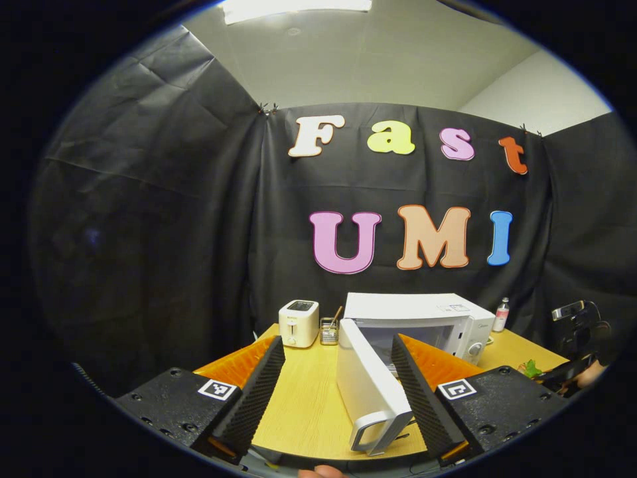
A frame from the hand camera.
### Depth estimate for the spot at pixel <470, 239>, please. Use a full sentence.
From the viewpoint of this photo, the spot at pixel <470, 239> is 74.7 centimeters away.

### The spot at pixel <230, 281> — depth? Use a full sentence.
The estimated depth of the spot at pixel <230, 281> from the camera is 78.9 centimeters.

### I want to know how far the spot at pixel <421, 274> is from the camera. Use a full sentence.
The spot at pixel <421, 274> has a depth from the camera of 78.9 centimeters.

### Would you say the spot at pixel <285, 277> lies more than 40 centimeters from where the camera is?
yes

